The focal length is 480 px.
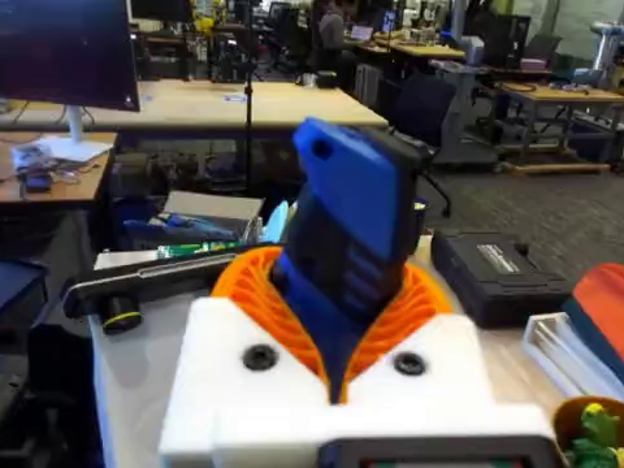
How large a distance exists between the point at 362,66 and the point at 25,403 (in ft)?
16.852

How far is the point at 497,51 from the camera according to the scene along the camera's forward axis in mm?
4329

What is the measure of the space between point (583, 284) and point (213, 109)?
182.3cm

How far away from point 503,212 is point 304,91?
1.656 meters

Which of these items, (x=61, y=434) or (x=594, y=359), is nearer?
(x=61, y=434)

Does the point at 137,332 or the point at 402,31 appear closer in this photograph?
the point at 137,332

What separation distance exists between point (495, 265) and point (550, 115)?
4.386 metres

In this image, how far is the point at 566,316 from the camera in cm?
67.2

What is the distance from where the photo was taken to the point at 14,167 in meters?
1.326

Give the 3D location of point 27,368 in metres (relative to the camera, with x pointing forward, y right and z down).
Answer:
(0.312, -0.182, 0.087)

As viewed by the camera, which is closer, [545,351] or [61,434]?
[61,434]

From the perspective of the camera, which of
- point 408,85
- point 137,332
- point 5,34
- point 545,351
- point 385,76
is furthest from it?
point 385,76

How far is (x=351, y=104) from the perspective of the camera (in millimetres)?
2523

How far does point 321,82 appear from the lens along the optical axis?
290.4 cm

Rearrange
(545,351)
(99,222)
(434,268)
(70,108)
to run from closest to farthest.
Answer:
(545,351)
(434,268)
(70,108)
(99,222)

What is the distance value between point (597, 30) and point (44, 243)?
4541 millimetres

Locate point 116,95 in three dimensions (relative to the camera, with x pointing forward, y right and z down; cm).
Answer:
(141.1, -57.5, -40.8)

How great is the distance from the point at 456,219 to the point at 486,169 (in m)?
1.207

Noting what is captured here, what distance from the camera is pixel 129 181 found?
8.536 feet

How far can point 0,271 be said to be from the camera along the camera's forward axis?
735 millimetres

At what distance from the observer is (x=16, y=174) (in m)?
1.285

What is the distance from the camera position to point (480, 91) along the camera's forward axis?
14.652 ft

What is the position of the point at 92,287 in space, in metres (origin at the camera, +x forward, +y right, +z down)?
(0.254, -0.115, 0.028)
